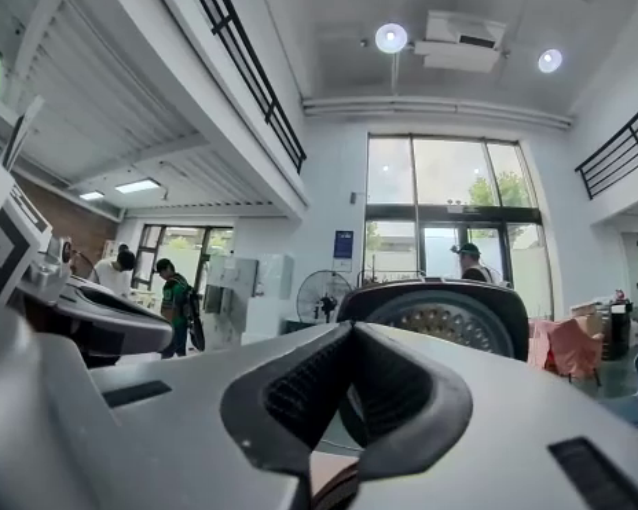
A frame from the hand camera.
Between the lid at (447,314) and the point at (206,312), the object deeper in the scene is the point at (206,312).
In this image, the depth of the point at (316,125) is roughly three hundred seventy-nine centimetres.
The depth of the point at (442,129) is three hundred twenty centimetres.
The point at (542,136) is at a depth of two hundred thirty-nine centimetres.
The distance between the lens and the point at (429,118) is three hundred thirteen centimetres.
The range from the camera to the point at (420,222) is three hundred twenty centimetres.
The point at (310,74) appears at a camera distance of three hundred eleven centimetres.
